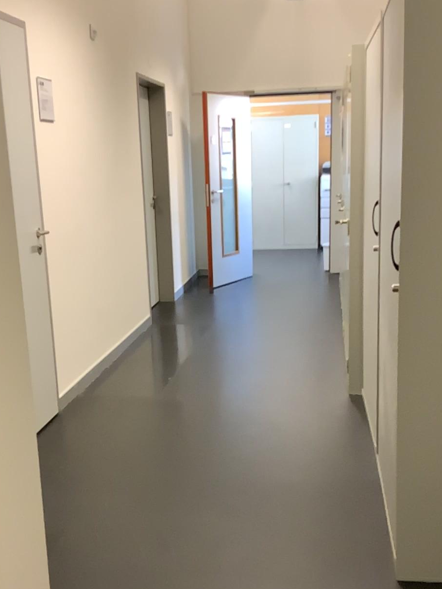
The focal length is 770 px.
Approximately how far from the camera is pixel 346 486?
125 inches

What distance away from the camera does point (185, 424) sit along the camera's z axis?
3986 millimetres

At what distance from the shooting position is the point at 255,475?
332 cm

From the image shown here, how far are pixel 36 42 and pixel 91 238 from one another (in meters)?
1.21

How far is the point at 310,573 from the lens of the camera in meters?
2.50

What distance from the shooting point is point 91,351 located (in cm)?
483

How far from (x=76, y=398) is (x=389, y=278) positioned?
8.38ft

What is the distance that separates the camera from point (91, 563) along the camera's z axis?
8.55 feet

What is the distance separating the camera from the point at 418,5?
217 centimetres

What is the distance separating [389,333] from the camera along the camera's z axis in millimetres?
2422

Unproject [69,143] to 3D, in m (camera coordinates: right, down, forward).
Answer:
(-0.88, -0.87, 4.57)

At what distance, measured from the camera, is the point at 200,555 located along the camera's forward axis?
2.65m

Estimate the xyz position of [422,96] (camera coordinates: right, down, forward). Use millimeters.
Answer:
(564, -551, 2206)

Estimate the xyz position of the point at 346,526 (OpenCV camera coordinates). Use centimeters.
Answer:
(47, 86, 283)
